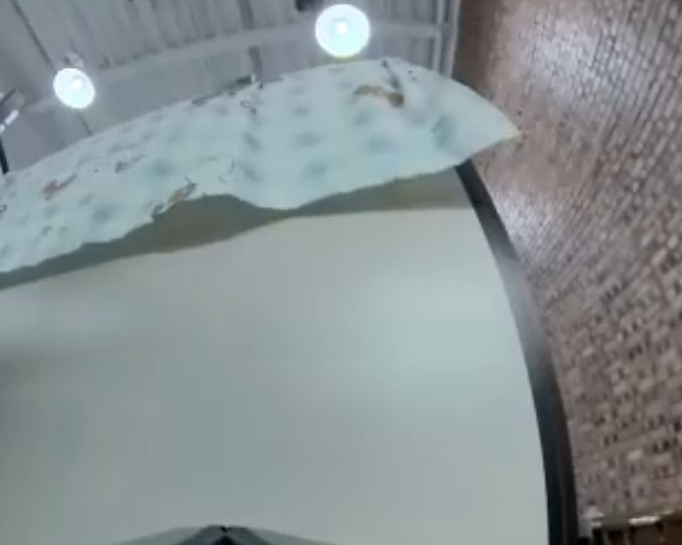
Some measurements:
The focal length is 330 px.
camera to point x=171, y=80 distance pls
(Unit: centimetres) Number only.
334.1

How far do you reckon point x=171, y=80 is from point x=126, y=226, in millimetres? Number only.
4003

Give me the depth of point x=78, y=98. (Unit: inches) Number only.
112.6

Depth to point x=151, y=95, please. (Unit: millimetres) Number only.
3329

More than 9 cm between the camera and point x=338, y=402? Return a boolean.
true

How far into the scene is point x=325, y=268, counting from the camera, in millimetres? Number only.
312

